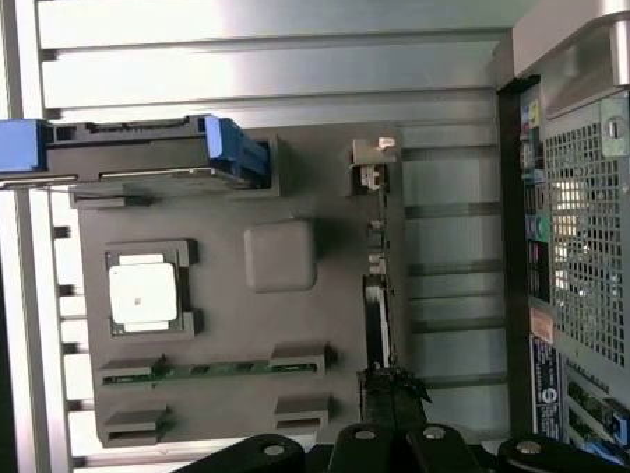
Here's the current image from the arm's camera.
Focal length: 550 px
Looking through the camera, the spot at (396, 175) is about 0.37m away.
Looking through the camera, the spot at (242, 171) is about 0.27m away.
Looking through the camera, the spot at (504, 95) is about 0.35m away.
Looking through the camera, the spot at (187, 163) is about 0.22m away.
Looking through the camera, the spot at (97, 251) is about 0.38m away.
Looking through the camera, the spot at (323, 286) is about 0.37m away.
